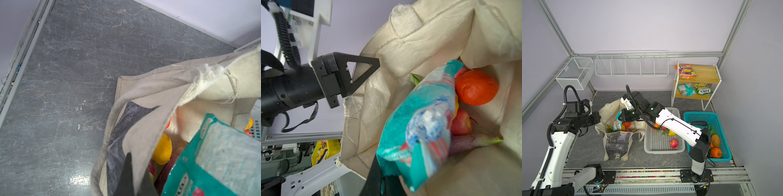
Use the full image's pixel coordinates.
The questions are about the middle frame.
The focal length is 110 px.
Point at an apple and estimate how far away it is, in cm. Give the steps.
Position in the image: (461, 125)
Endpoints: (459, 135), (466, 112)
Apparent span = sqrt((466 - 459)**2 + (135 - 112)**2) = 24 px
Real span ~ 5.2 cm
Depth = focal length * real span / apparent span = 110 * 5.2 / 24 = 23.8 cm
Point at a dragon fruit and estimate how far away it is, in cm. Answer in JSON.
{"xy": [470, 141], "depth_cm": 22.4}
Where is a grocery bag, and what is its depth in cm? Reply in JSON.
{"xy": [393, 84], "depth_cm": 26.2}
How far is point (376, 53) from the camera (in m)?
0.209
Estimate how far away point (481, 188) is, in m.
0.161
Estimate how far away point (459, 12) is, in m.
0.131
